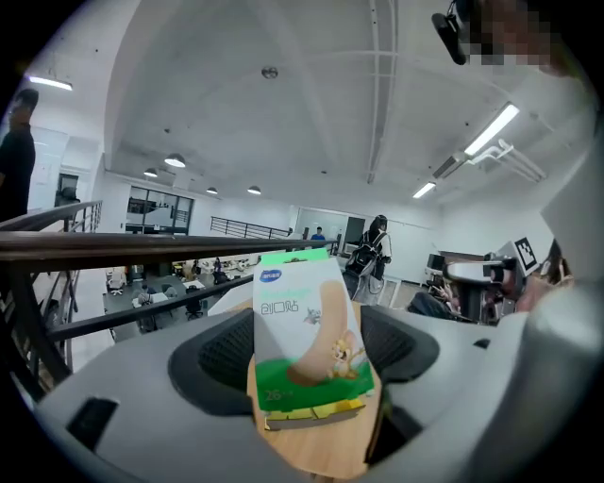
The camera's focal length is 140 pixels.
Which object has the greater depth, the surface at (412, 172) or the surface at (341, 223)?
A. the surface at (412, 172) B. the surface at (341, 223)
B
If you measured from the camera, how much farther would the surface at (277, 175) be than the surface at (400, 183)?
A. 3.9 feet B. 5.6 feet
B
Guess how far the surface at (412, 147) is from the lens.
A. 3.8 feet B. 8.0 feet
B
